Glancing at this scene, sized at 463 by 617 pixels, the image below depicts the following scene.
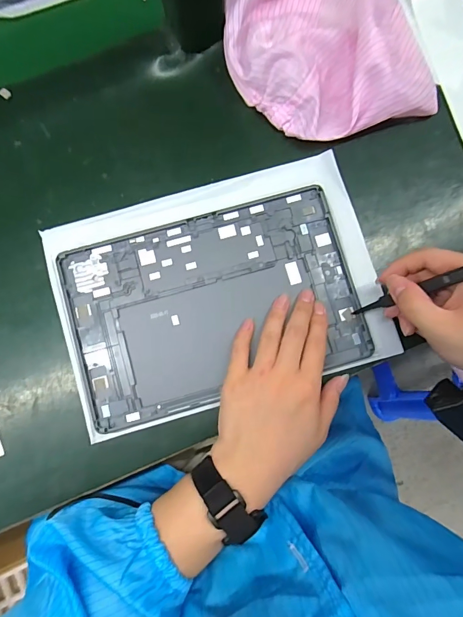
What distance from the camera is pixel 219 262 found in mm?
360

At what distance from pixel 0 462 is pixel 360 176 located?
42.2cm

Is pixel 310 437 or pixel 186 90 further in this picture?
pixel 186 90

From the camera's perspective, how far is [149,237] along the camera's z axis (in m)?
0.36

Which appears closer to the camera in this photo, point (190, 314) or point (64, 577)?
point (64, 577)

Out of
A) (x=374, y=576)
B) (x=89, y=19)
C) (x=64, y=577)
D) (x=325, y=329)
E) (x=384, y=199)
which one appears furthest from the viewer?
(x=89, y=19)

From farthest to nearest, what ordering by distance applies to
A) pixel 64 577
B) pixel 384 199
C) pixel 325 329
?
pixel 384 199, pixel 325 329, pixel 64 577

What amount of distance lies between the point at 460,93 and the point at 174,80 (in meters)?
0.29

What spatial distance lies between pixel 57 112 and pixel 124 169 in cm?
8.9

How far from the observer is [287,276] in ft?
1.18

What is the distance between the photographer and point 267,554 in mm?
293

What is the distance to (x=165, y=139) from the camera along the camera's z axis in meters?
0.39

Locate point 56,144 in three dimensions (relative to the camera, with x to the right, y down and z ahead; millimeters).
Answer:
(-172, -161, 378)

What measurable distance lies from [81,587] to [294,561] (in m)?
0.15

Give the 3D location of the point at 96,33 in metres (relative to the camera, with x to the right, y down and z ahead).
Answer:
(-0.147, -0.298, 0.417)

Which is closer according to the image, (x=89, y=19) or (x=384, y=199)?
(x=384, y=199)

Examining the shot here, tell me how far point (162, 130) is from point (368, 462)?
1.547ft

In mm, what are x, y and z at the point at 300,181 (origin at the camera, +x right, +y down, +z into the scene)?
(66, -121, 365)

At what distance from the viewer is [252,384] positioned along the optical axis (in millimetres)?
311

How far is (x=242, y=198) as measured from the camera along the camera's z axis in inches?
14.31

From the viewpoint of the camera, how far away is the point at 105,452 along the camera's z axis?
1.118 feet

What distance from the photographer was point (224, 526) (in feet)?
0.91

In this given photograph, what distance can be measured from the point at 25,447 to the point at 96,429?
6.6 cm
